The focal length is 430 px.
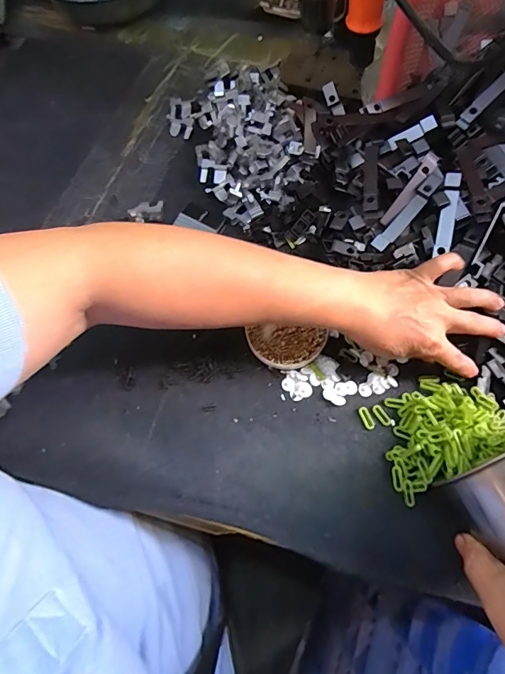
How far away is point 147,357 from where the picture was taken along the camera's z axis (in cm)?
40.8

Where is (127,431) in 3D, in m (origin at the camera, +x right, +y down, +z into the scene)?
(-0.105, 0.075, 0.388)

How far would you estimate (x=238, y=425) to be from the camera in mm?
385

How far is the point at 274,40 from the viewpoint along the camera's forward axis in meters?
0.567

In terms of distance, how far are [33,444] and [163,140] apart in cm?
36.6

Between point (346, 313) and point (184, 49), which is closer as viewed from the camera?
point (346, 313)

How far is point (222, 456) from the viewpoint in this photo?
375mm

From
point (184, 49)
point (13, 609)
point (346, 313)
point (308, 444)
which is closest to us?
point (13, 609)

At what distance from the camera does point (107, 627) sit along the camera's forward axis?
273 millimetres

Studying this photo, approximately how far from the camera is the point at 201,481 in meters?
0.370

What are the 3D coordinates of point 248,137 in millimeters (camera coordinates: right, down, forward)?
(-4, -233, 464)

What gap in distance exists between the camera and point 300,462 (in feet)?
1.221

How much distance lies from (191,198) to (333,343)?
0.235 metres

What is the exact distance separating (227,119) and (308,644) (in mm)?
1013

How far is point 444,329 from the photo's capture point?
34.1 cm

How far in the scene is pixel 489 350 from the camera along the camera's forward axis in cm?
38.5

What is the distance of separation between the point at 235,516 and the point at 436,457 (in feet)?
0.532

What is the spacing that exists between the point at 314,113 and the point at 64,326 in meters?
0.378

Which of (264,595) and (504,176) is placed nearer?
(504,176)

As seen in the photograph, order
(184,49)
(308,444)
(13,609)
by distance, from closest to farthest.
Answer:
1. (13,609)
2. (308,444)
3. (184,49)

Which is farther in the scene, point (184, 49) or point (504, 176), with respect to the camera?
point (184, 49)

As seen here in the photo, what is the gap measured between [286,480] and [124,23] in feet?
2.195

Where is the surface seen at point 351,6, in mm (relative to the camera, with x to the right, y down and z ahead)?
(111, -372, 415)
